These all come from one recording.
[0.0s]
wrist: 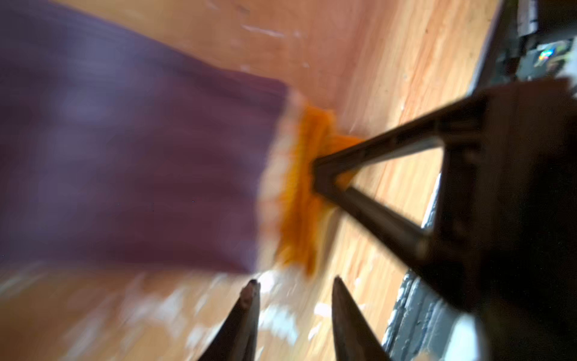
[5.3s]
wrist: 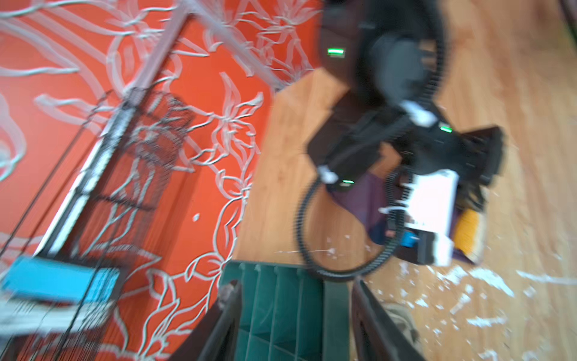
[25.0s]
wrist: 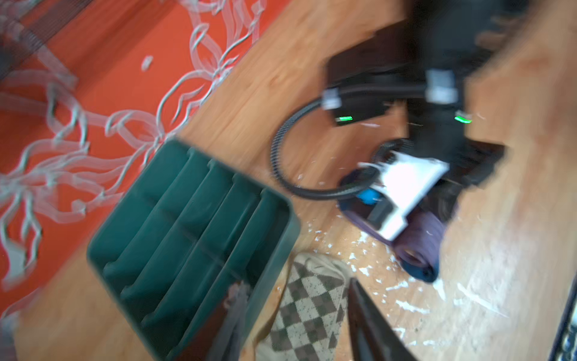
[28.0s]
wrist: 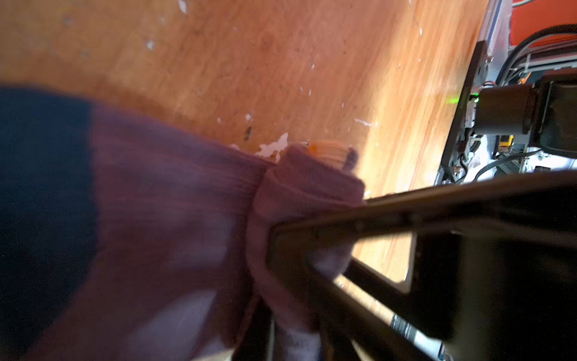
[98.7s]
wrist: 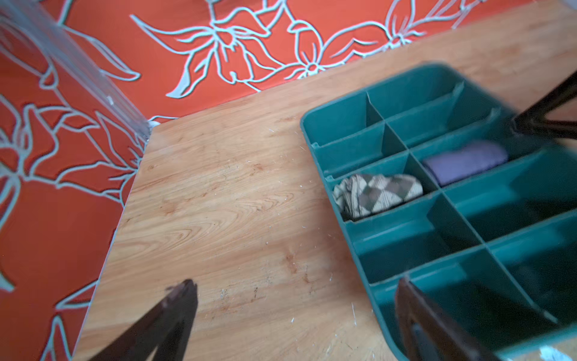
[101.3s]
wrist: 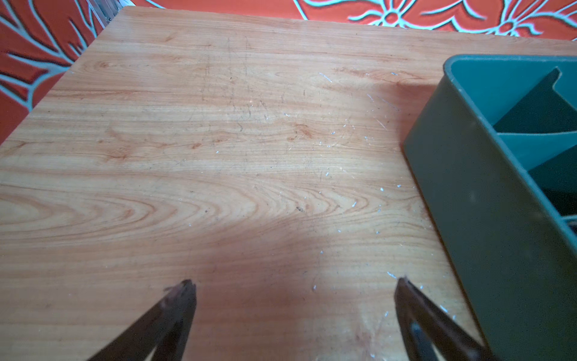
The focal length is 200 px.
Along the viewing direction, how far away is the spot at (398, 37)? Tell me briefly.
The scene depth at the spot at (398, 37) is 346 millimetres.
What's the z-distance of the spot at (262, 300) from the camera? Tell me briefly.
The scene depth at the spot at (262, 300) is 143 millimetres.
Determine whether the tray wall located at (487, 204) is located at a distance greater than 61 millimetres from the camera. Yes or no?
Yes
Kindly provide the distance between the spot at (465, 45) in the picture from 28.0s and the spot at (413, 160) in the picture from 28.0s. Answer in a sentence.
distance from the spot at (465, 45) in the picture from 28.0s to the spot at (413, 160) in the picture from 28.0s is roughly 178 millimetres
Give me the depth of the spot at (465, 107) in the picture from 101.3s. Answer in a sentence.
From the lens, the spot at (465, 107) in the picture from 101.3s is about 139 millimetres away.
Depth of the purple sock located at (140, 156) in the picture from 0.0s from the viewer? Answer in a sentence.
The camera is separated from the purple sock located at (140, 156) in the picture from 0.0s by 87 millimetres.
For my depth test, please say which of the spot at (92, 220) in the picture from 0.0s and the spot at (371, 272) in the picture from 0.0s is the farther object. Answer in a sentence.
Between the spot at (92, 220) in the picture from 0.0s and the spot at (371, 272) in the picture from 0.0s, the object deeper in the scene is the spot at (371, 272) in the picture from 0.0s.
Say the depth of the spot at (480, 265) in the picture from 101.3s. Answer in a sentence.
The distance from the camera to the spot at (480, 265) in the picture from 101.3s is 139 millimetres.
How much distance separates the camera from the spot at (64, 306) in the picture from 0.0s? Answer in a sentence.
In camera coordinates, the spot at (64, 306) in the picture from 0.0s has a depth of 84 millimetres.
